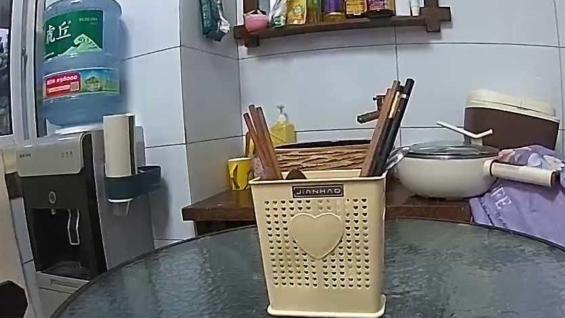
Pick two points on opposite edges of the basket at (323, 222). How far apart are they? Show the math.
True size ~ 13.3 cm
Edges: (260, 244), (383, 244)
Size in the image = 383 - 260 = 123 px
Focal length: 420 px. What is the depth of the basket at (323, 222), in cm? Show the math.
Distance from the camera = focal length * true size / size in the image = 420 * 13.3 / 123 = 45.4 cm
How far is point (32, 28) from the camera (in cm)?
104.4
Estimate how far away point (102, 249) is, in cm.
105.3
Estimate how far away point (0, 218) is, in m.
0.989
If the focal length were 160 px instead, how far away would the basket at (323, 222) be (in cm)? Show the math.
Distance from the camera = focal length * true size / size in the image = 160 * 13.3 / 123 = 17.3 cm
